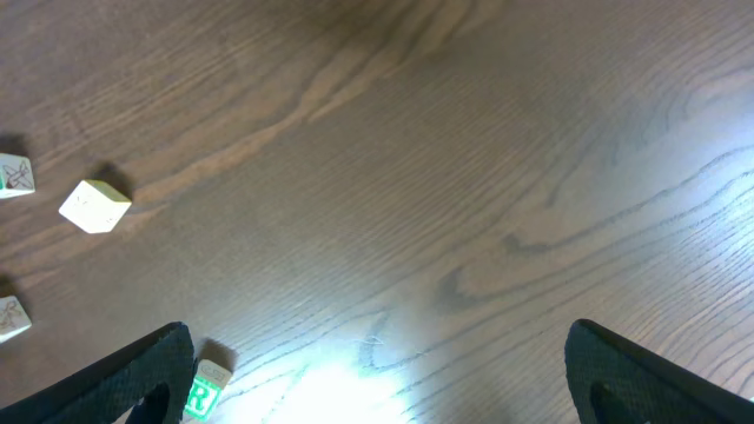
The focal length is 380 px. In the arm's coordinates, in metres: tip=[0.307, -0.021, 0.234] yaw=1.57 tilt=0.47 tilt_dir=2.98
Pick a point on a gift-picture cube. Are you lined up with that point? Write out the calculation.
Gift-picture cube: at (213, 376)
Going straight down, the gripper lands at: (351, 260)
Offset right in the picture ≈ -0.112 m
Offset up in the picture ≈ -0.093 m
Picture right, in the arm's axes = (cos(yaw), sin(yaw)) = (cos(1.57), sin(1.57)) = (0.001, 1.000)
Picture up, in the arm's axes = (-sin(yaw), cos(yaw)) = (-1.000, 0.001)
Move = offset right × picture right + offset up × picture up = -0.112 × (0.001, 1.000) + (-0.093) × (-1.000, 0.001) = (0.093, -0.112) m
New position = tip + move = (0.307, -0.021) + (0.093, -0.112) = (0.400, -0.133) m
Distance to move = √(0.093² + (-0.112)²) = 0.146 m
Lined up (within 0.02 m)? 0.146 ≥ 0.02, so no
